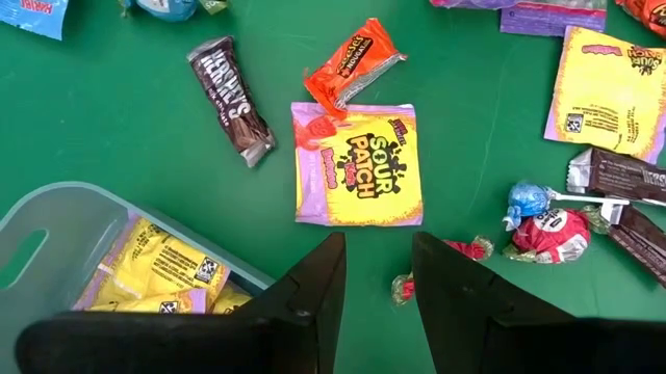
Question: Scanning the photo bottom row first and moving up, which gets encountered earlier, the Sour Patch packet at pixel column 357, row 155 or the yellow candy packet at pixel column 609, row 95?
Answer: the Sour Patch packet

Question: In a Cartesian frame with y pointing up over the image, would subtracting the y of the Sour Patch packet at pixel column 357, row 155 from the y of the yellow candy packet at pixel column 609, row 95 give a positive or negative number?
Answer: positive

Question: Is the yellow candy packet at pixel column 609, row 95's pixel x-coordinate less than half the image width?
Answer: no

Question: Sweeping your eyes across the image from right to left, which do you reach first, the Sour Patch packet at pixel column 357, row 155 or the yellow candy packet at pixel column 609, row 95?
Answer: the yellow candy packet

